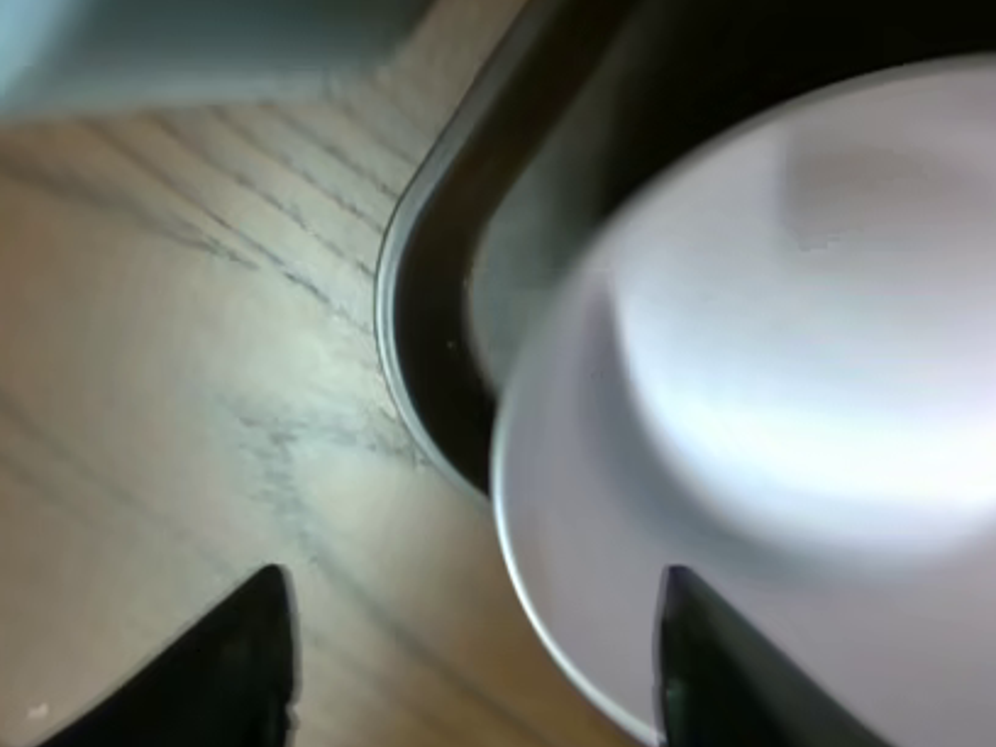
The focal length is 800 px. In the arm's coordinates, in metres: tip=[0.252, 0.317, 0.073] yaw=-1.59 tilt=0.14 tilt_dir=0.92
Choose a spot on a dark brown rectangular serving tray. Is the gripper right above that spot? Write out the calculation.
Dark brown rectangular serving tray: pixel (709, 10)
Spot straight below the gripper: (508, 389)
Gap right in the image ≈ 0.033 m
Gap up in the image ≈ 0.074 m
Image right, in the arm's axes = (cos(yaw), sin(yaw)) = (cos(-1.59), sin(-1.59)) = (-0.019, -1.000)
Image up, in the arm's axes = (-sin(yaw), cos(yaw)) = (1.000, -0.019)
Move = gap right · image right + gap up · image up = 0.033 · (-0.019, -1.000) + 0.074 · (1.000, -0.019) = (0.073, -0.034) m
Target = tip + move = (0.252, 0.317) + (0.073, -0.034) = (0.325, 0.283) m
Distance to move = √(0.073² + (-0.034)²) = 0.081 m
Lined up (within 0.02 m)? 0.081 ≥ 0.02, so no
